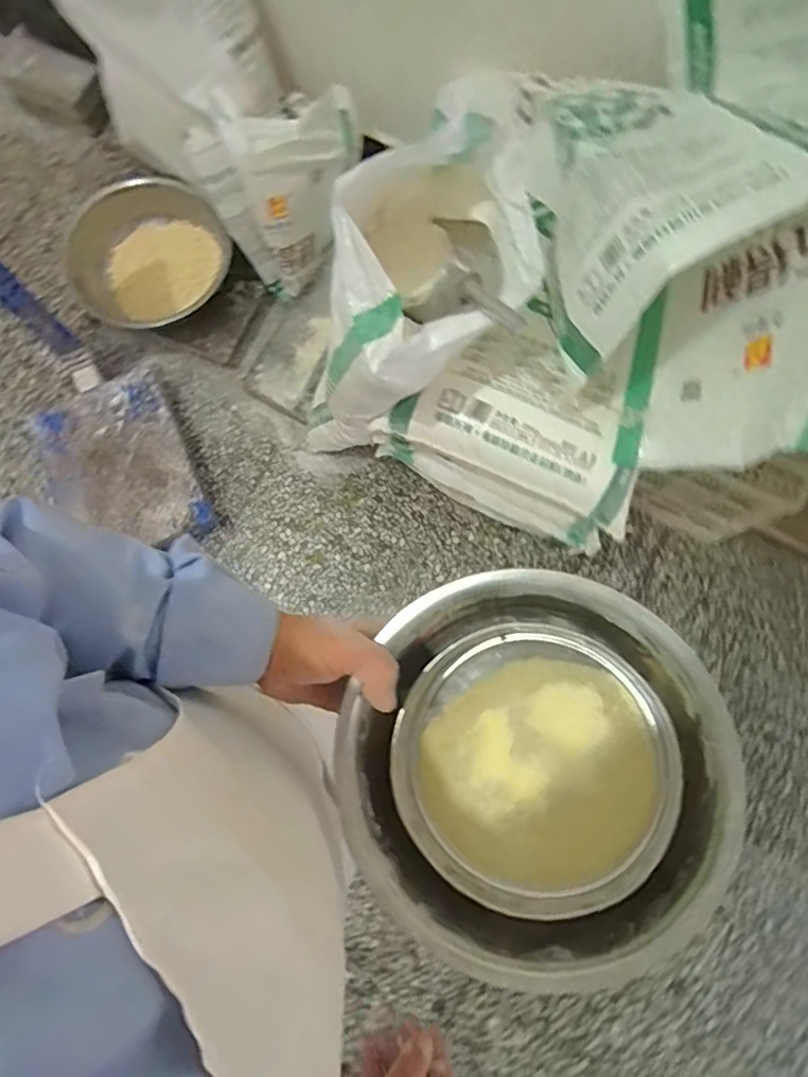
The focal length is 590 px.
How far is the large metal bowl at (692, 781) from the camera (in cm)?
37.2
